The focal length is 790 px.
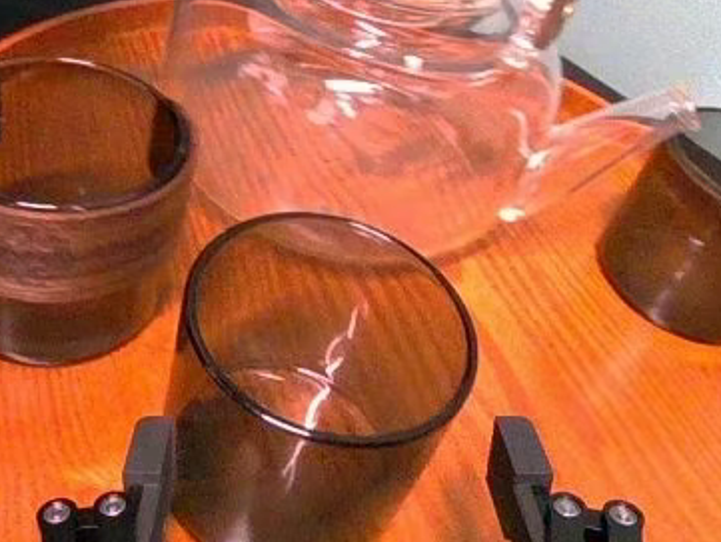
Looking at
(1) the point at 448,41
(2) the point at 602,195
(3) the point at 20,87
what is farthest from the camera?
(2) the point at 602,195

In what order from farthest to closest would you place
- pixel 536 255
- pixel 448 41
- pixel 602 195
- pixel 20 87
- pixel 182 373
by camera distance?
pixel 602 195 → pixel 536 255 → pixel 448 41 → pixel 20 87 → pixel 182 373

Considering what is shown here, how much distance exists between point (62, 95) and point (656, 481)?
0.691 feet

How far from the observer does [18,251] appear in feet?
0.592

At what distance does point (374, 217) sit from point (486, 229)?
0.047m

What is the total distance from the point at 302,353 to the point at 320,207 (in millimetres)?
51

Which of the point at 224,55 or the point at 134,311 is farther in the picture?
the point at 224,55

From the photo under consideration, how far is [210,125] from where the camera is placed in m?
0.252

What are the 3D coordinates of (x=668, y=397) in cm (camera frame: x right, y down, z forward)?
(10.2, 4.1, 27.3)

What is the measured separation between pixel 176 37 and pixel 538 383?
16.7cm

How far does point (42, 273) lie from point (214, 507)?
69 millimetres

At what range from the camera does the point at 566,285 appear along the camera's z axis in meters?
0.302

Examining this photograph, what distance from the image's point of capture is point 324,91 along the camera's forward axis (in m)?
0.239

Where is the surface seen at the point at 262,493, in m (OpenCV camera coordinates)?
(-0.021, 0.047, 0.172)

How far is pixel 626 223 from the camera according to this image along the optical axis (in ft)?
0.984

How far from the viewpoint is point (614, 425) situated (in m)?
0.258

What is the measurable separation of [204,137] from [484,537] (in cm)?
14.7

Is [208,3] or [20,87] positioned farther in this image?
[208,3]

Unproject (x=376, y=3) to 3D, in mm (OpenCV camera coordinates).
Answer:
(5, -82, 237)

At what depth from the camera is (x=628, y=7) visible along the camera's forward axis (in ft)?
1.442

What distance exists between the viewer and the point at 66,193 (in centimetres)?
24.2

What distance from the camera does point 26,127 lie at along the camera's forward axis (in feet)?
0.730

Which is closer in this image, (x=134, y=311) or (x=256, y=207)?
(x=134, y=311)
